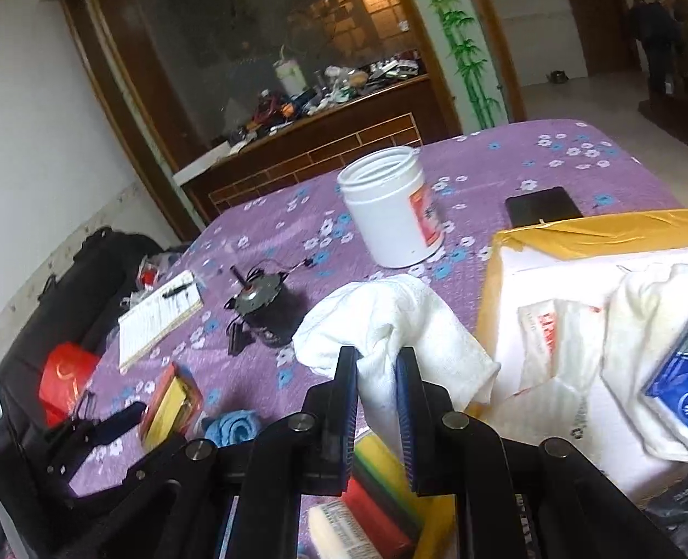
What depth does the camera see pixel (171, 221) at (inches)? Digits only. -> 65.1
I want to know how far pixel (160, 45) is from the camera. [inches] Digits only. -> 46.9
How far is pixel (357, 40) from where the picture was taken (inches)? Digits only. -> 40.3
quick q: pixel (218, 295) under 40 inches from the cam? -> Yes
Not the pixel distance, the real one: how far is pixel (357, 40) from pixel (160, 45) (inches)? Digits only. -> 40.1
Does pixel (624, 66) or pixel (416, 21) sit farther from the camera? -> pixel (624, 66)
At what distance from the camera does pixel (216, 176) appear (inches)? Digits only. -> 53.9
